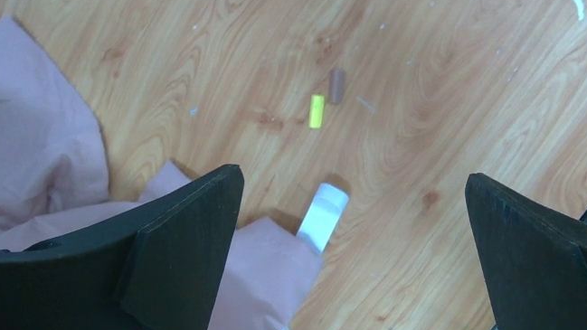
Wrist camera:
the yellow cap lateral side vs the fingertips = Left.
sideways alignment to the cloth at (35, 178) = 31.2cm to the left.
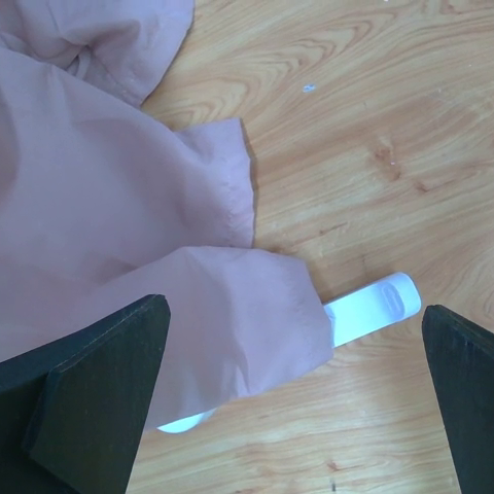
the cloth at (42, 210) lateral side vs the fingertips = Left.
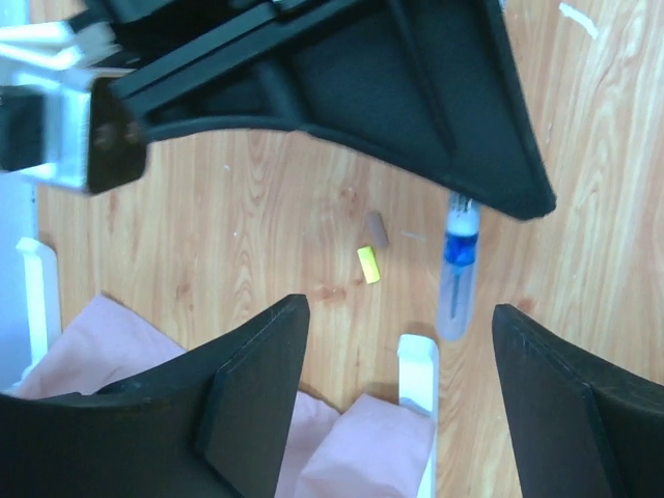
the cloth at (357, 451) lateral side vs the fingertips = Left.
